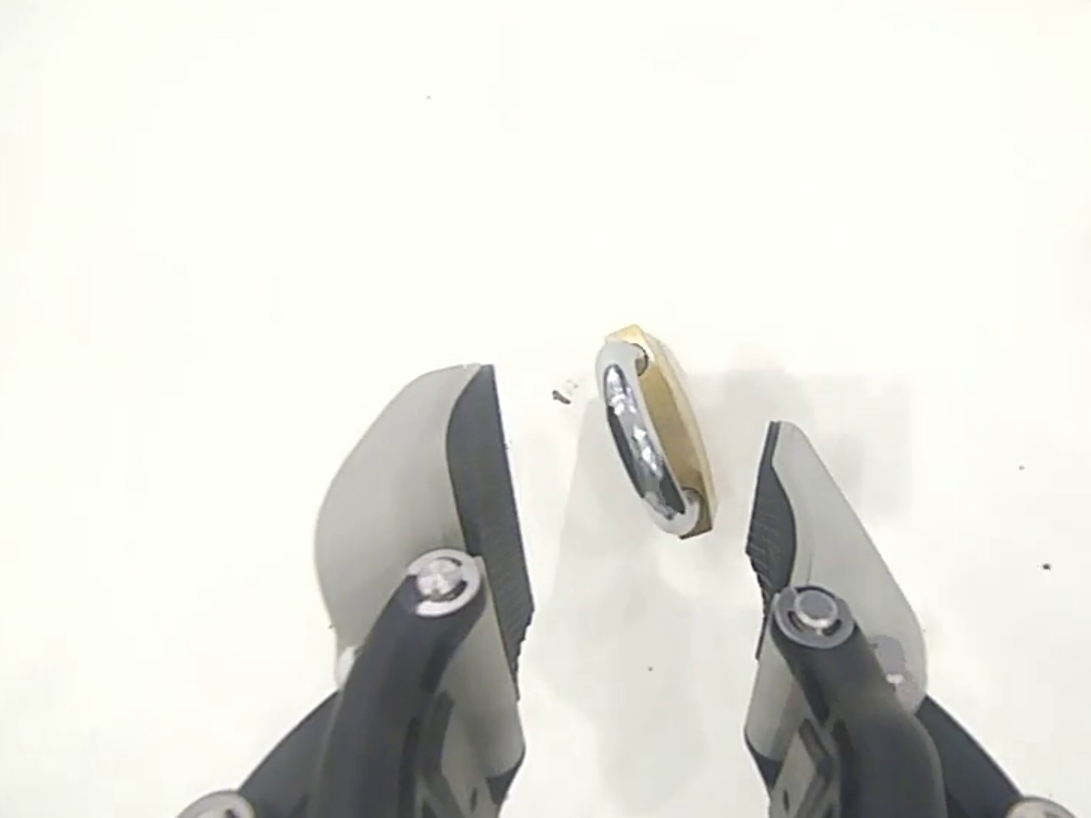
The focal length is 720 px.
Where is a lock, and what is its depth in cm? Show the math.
Location: (681, 435)
Endpoints: (621, 330), (690, 536)
Size in the image = √((690 - 621)² + (536 - 330)²) = 217 px
Real size ≈ 4.6 cm
Depth = focal length · real size / size in the image = 720 · 4.6 / 217 = 15.3 cm
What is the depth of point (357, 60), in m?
0.184
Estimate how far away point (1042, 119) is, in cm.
16.3
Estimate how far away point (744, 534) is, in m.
0.180
